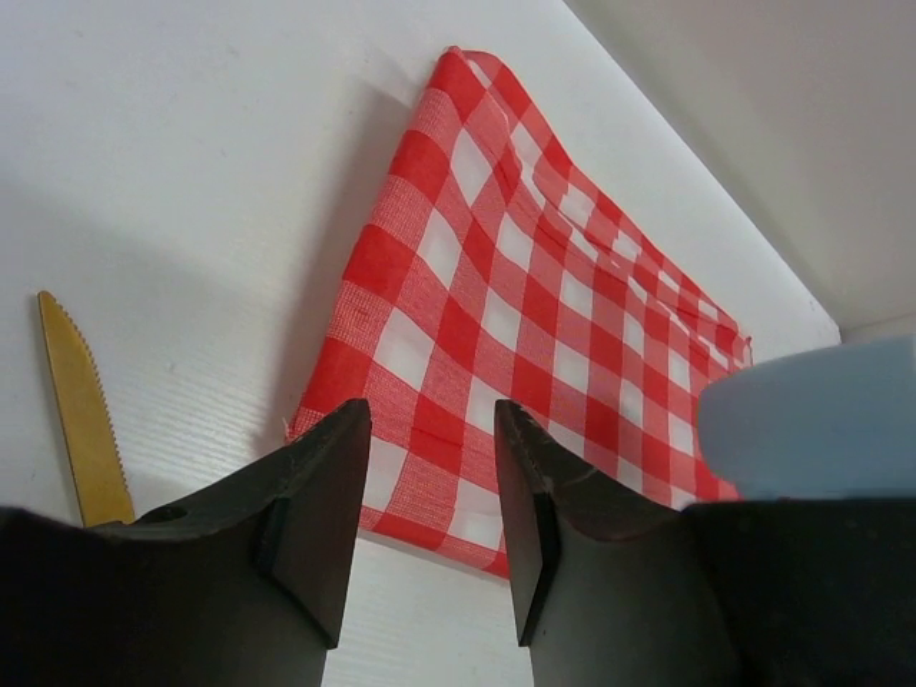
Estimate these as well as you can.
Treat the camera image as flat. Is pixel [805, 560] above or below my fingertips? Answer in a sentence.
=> Pixel [805, 560] appears below the fingertips in the camera image.
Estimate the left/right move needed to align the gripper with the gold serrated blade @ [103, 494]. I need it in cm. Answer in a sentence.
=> The horizontal offset in the image from the tool tip to the gold serrated blade @ [103, 494] is 10.9 cm to the left.
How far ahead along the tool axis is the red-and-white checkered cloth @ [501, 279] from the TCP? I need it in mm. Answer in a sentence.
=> Looking down the gripper's axis, the fingertips are behind the red-and-white checkered cloth @ [501, 279] by 153 mm.
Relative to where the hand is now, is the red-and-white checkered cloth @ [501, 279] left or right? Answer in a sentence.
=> To reach the red-and-white checkered cloth @ [501, 279], the hand has to go right.
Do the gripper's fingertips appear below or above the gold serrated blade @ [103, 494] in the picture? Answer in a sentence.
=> In the picture, the gripper's fingertips are above the gold serrated blade @ [103, 494].
